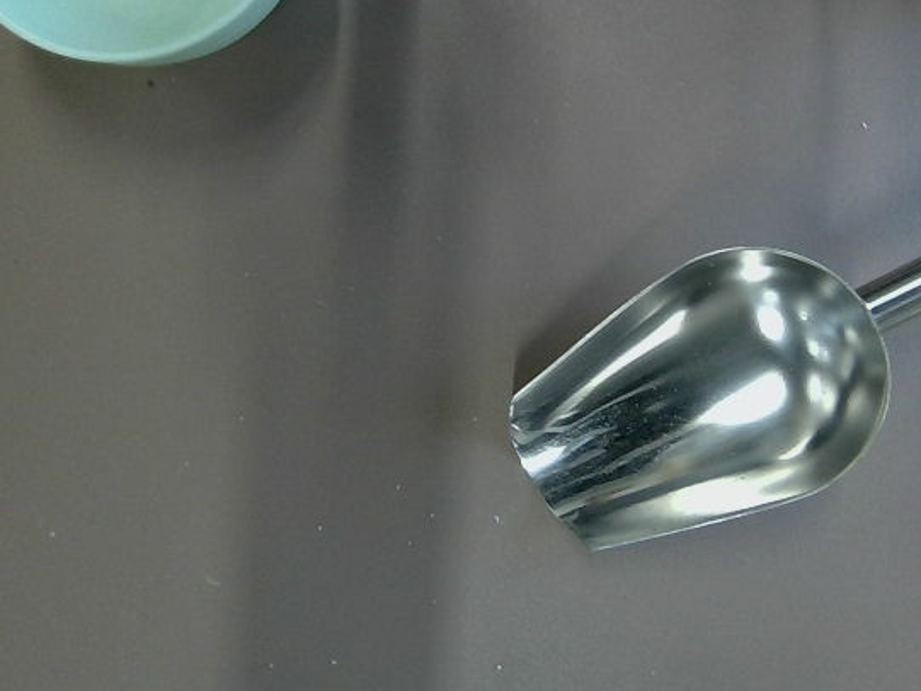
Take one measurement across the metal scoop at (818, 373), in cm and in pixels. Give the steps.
Real size ~ 8.4 cm
Edge pixels: (786, 252), (844, 471)
Size in the image = sqrt((844 - 786)**2 + (471 - 252)**2) = 227 px
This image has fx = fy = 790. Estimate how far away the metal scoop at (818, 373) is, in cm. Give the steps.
Depth = focal length * real size / size in the image = 790 * 8.4 / 227 = 29.2 cm
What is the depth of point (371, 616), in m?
0.334
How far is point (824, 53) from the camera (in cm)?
32.8
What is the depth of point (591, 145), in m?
0.330
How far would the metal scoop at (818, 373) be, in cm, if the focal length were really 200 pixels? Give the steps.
Depth = focal length * real size / size in the image = 200 * 8.4 / 227 = 7.4 cm
